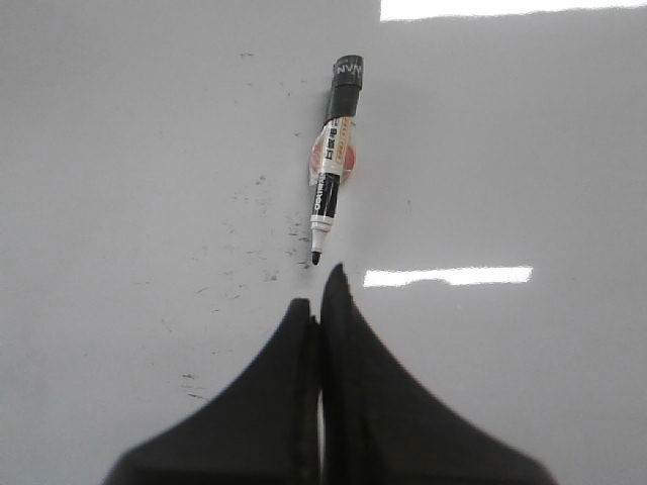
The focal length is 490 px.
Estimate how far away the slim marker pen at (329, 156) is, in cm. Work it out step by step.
True span ≈ 13.1 cm
Edges: (311, 249), (350, 55)
Apparent span = √((350 − 311)² + (249 − 55)²) = 198 px
Depth = focal length × true span ÷ apparent span = 490 × 13.1 ÷ 198 = 32.4 cm
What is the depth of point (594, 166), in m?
0.34
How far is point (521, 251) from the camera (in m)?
0.33
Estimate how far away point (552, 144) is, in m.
0.34
